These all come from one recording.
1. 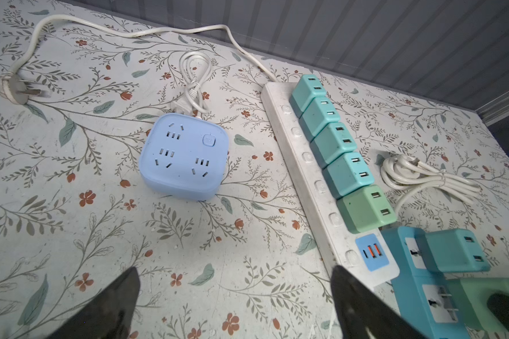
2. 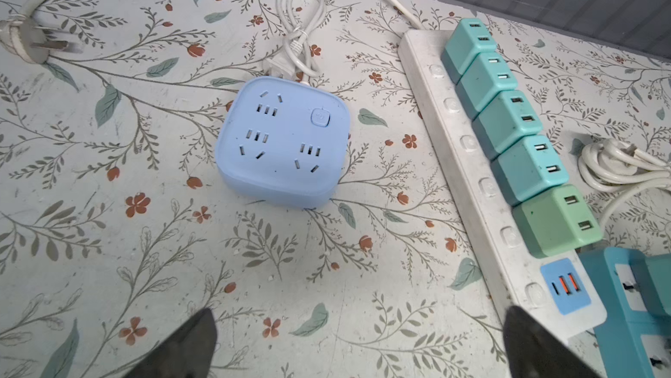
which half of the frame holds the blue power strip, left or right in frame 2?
right

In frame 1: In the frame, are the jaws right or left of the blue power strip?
left

